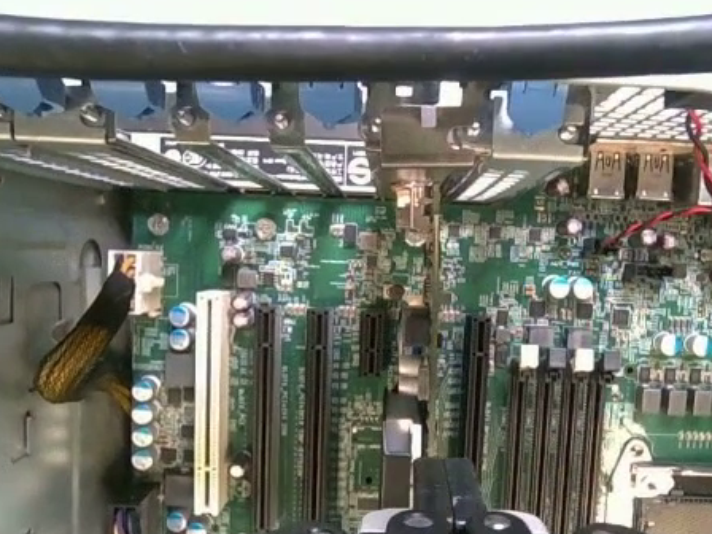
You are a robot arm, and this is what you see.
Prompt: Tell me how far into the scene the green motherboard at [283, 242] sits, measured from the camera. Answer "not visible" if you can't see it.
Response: 249 mm.

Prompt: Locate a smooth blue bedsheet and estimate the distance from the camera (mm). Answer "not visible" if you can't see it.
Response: not visible

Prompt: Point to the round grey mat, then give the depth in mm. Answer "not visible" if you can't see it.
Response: not visible

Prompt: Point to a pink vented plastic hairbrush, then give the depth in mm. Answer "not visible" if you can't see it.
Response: not visible

